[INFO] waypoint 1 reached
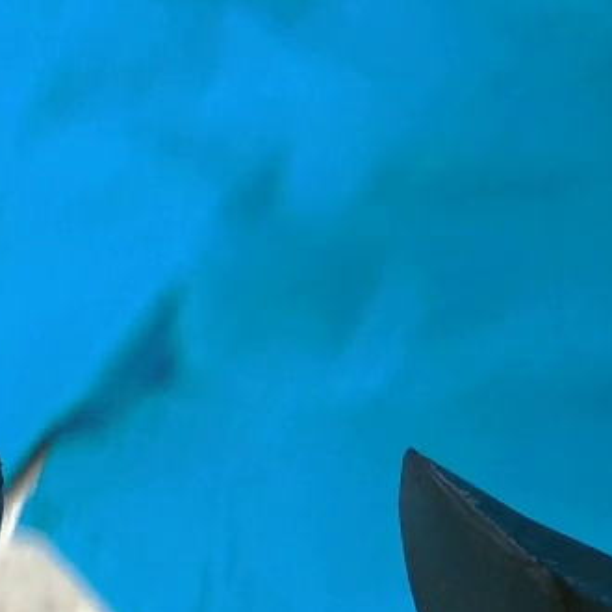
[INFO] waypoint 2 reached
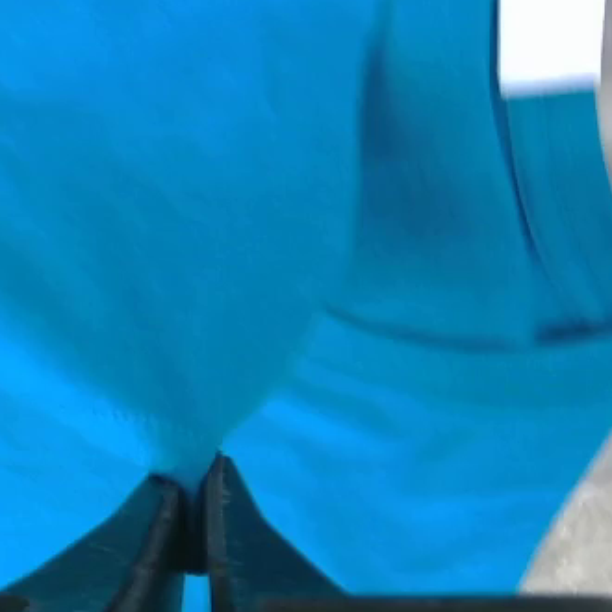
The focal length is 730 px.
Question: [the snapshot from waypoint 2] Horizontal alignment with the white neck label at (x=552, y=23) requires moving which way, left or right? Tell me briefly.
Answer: Confirmed: right.

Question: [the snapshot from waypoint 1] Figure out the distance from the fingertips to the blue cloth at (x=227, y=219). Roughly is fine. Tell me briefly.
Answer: It's 13 centimeters.

